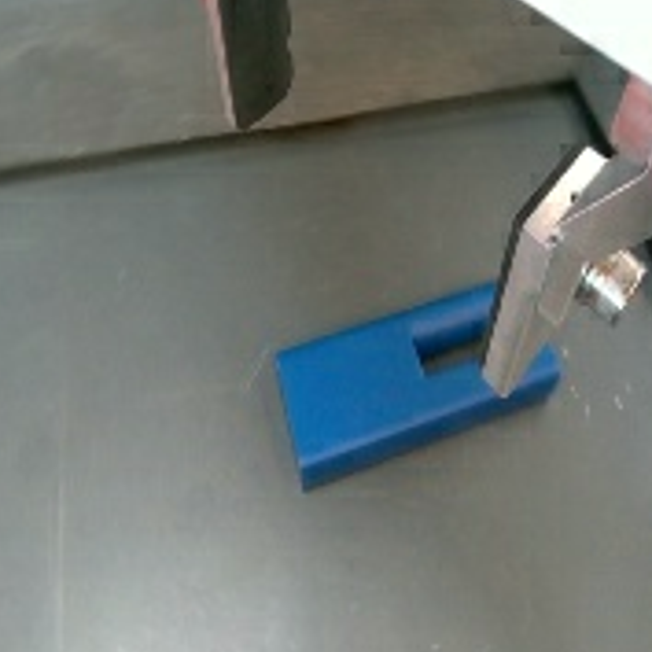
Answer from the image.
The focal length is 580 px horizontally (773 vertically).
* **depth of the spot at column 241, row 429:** 21.3 centimeters
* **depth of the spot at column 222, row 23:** 14.0 centimeters
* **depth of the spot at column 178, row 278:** 24.3 centimeters
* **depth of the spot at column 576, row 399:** 22.0 centimeters
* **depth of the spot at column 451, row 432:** 20.9 centimeters
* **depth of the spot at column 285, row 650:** 18.1 centimeters
